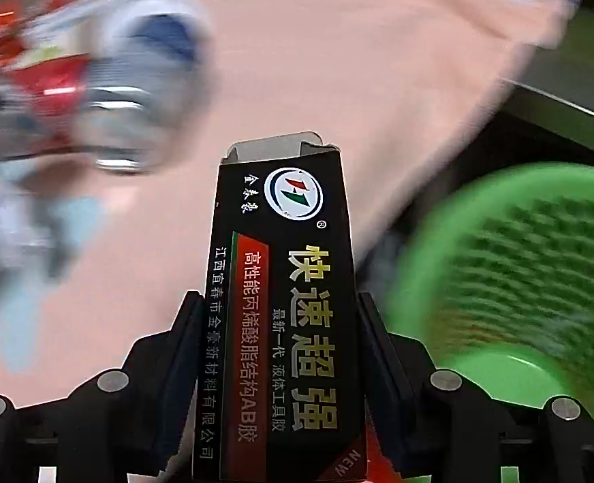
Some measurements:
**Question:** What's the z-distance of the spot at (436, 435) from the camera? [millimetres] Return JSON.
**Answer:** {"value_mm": 72}

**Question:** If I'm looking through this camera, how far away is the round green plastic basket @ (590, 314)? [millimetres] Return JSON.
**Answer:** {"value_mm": 311}

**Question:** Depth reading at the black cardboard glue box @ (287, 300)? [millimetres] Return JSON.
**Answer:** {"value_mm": 116}

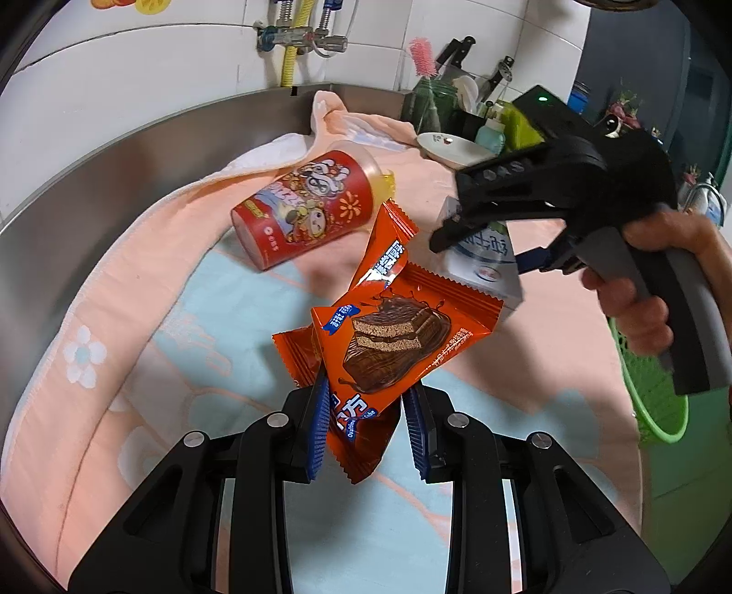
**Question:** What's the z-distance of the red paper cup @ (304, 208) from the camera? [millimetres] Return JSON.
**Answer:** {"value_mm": 197}

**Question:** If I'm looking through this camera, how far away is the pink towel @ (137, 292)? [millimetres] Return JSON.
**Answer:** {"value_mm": 155}

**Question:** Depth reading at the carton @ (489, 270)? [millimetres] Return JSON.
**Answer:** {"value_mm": 183}

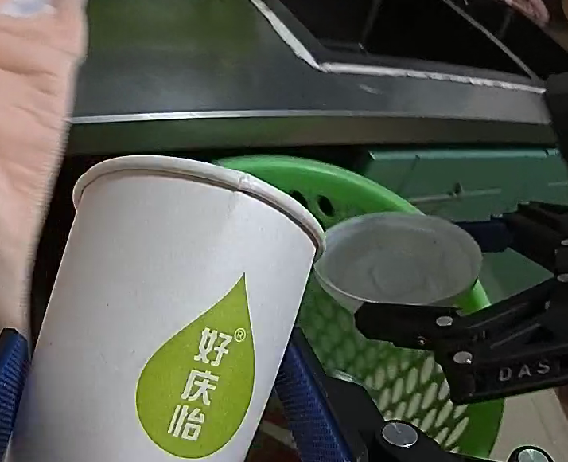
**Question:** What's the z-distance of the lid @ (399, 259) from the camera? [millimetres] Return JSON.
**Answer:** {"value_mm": 265}

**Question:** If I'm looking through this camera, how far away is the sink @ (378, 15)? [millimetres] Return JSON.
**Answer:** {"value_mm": 888}

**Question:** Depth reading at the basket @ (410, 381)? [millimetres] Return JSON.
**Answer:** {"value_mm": 375}

